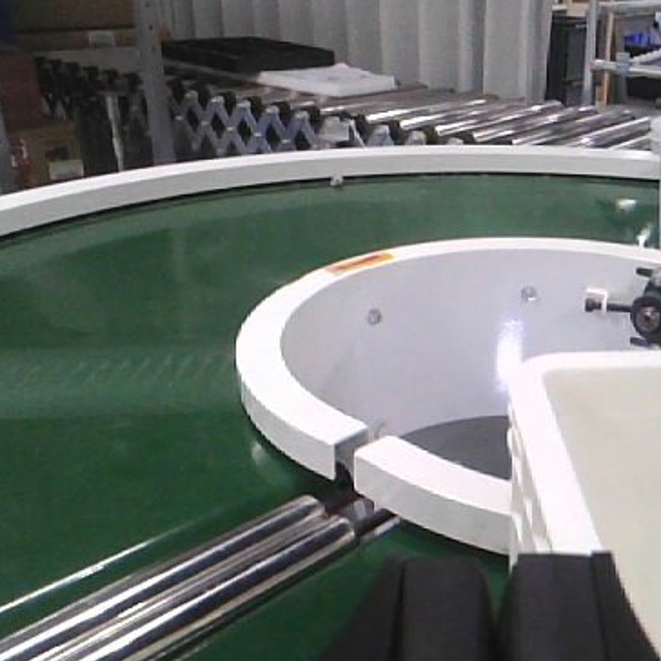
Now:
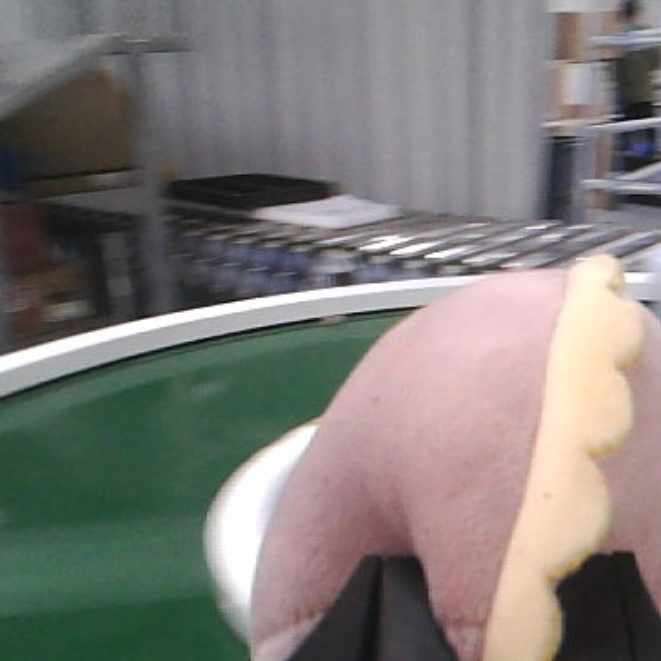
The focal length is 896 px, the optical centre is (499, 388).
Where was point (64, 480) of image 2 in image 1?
[74, 310]
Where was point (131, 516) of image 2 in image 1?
[142, 344]
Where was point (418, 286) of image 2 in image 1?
[421, 152]
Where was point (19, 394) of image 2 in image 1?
[23, 233]
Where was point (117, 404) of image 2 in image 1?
[122, 246]
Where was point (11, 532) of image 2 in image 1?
[26, 353]
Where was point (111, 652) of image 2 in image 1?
[129, 455]
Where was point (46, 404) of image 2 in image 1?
[51, 243]
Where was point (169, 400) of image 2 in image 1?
[174, 246]
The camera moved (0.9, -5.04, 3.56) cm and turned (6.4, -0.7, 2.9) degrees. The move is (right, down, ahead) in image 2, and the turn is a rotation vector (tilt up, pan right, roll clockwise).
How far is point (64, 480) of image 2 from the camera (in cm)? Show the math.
Same point in image 1: (74, 310)
Lens distortion: small
Without the rotation = (74, 310) rotated by (-6.4, 0.7, -2.9) degrees = (87, 432)
Disparity in y = 432 − 480 = -48 px
Pixels from centre = 432 − 388 = 44 px
Depth = (focal length × move down − pixels from centre × move ahead) ÷ disparity = (896 × (-5.04) − 44 × 3.56) ÷ (-48) = (-4515.84 − 156.64) ÷ (-48) = -4672.48 ÷ (-48) = 97.3 cm
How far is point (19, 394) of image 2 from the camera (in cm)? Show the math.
Same point in image 1: (23, 233)
Lens distortion: small
Without the rotation = (23, 233) rotated by (-6.4, 0.7, -2.9) degrees = (38, 359)
Disparity in y = 359 − 394 = -35 px
Pixels from centre = 359 − 388 = -29 px
Depth = (focal length × move down − pixels from centre × move ahead) ÷ disparity = (896 × (-5.04) − (-29) × 3.56) ÷ (-35) = (-4515.84 − (-103.24)) ÷ (-35) = -4412.6 ÷ (-35) = 126.1 cm
